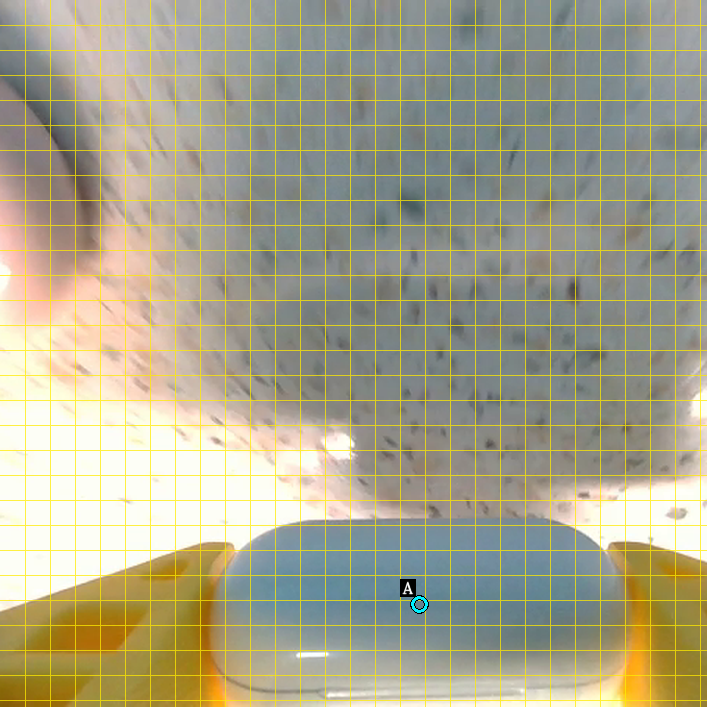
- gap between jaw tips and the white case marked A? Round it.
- ~2 cm
